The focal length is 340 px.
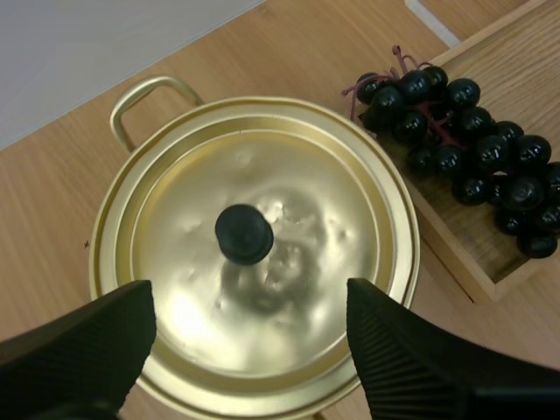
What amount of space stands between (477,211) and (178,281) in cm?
20.4

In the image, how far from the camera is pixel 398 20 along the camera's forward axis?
0.979ft

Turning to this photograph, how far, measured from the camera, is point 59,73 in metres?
0.304

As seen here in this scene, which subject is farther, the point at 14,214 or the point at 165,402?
the point at 14,214

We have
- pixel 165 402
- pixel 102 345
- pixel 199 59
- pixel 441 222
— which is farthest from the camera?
pixel 199 59

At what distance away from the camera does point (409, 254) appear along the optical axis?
0.169m

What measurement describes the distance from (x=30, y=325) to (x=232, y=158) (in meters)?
0.197

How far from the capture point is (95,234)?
0.589ft

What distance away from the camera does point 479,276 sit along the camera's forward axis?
211 millimetres

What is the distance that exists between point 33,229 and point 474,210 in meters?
0.330

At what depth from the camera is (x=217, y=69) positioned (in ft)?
0.967

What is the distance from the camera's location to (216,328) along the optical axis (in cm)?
16.7

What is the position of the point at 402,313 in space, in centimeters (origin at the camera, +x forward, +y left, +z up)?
(8.6, -3.0, -2.7)

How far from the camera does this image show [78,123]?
0.943 feet

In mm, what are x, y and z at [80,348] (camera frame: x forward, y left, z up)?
(76, 46, -32)

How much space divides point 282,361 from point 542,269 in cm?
19.6

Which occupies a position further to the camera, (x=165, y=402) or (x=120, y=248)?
(x=120, y=248)

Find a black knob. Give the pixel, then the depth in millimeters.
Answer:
[244, 234], 150 millimeters
